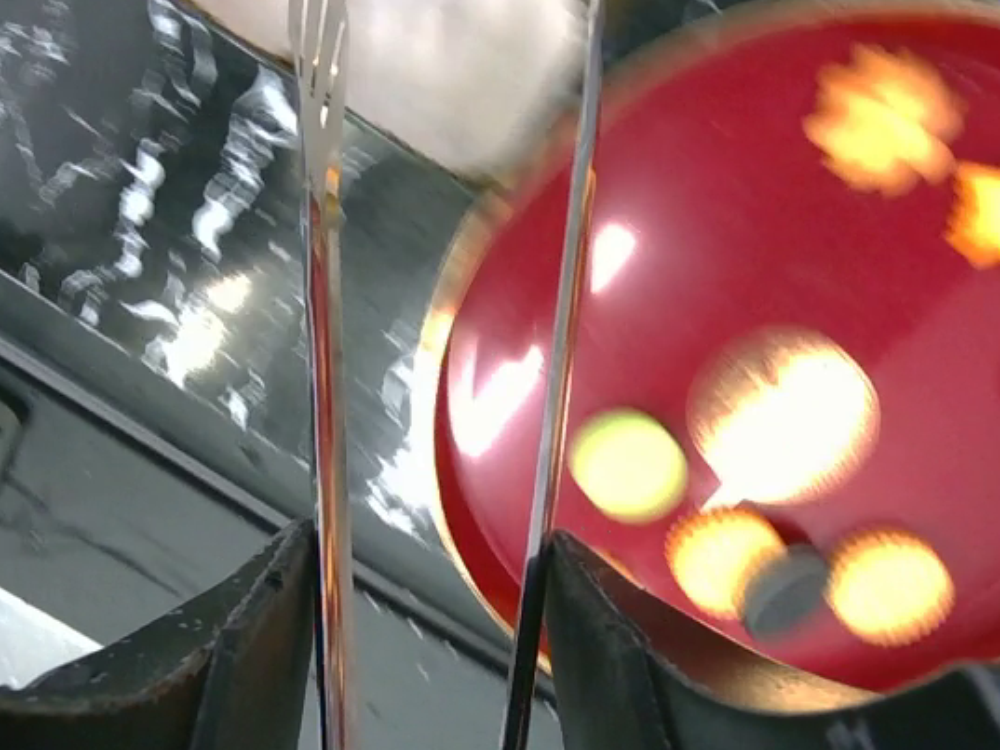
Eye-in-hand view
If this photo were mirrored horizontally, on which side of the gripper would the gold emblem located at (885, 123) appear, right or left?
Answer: left
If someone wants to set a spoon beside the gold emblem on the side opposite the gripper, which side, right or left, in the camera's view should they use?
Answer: right
